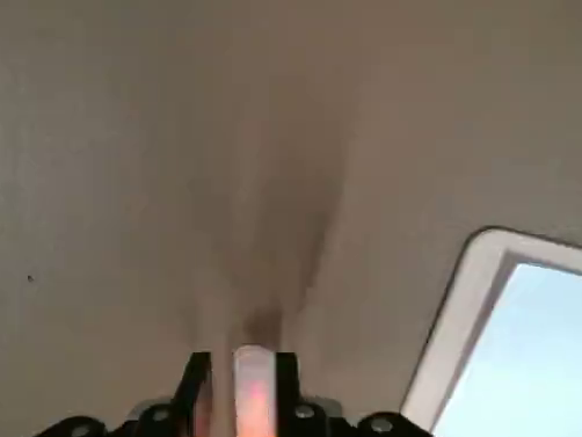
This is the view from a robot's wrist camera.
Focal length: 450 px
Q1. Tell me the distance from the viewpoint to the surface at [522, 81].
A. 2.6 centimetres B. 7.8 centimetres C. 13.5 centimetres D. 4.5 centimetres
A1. C.

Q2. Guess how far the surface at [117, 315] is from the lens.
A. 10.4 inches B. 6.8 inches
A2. B.

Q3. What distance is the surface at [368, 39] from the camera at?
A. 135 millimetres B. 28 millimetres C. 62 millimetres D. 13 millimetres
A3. A.

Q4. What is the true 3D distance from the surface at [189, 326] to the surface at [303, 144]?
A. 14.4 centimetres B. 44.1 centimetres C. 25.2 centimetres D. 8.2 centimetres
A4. D.

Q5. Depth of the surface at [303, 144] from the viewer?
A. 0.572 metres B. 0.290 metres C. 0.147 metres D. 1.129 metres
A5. C.

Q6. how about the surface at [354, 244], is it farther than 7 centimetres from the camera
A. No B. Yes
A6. B.

